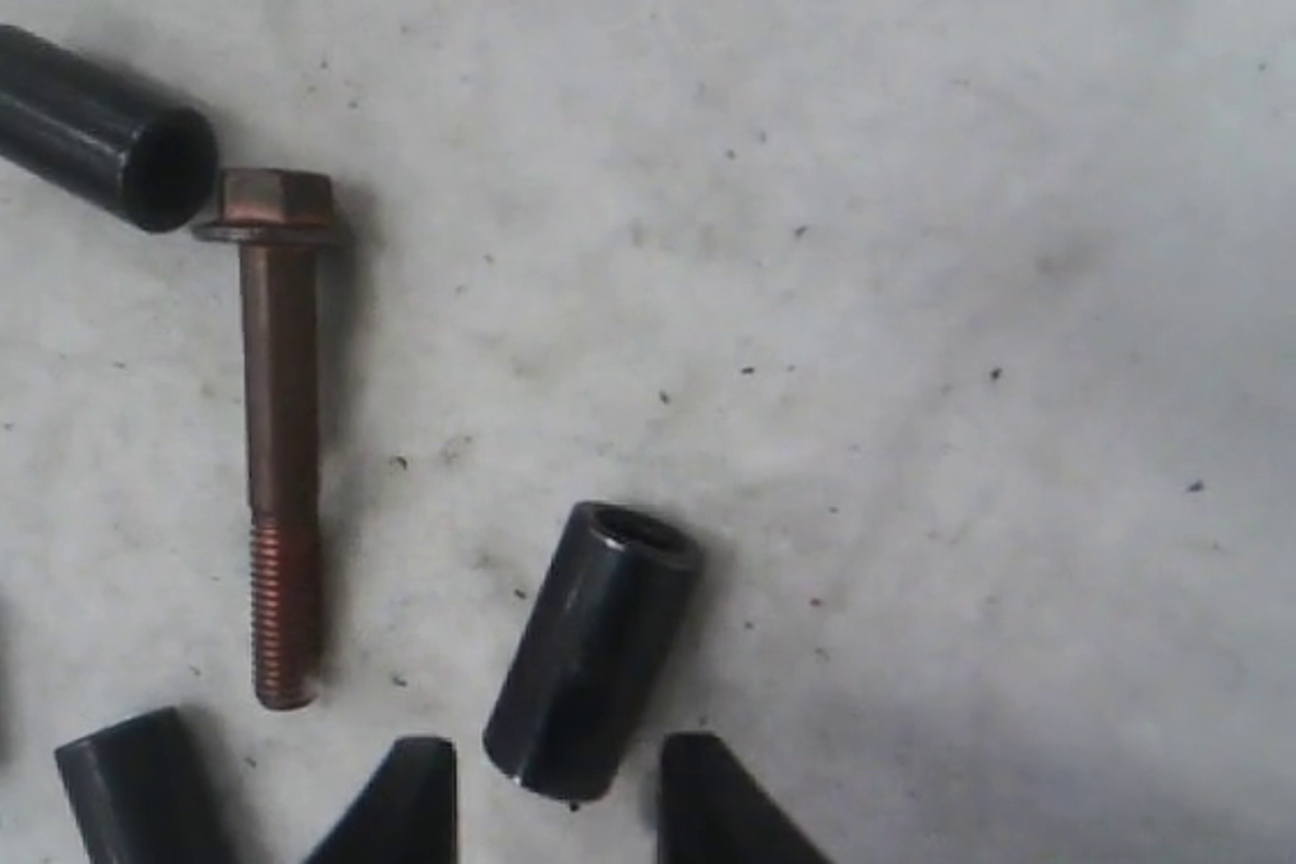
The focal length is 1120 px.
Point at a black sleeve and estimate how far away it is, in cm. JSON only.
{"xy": [593, 653], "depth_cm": 13.3}
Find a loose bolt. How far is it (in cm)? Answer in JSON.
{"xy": [282, 438], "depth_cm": 15.0}
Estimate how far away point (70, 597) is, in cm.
17.8
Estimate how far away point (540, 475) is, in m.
0.15
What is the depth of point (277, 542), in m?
0.15
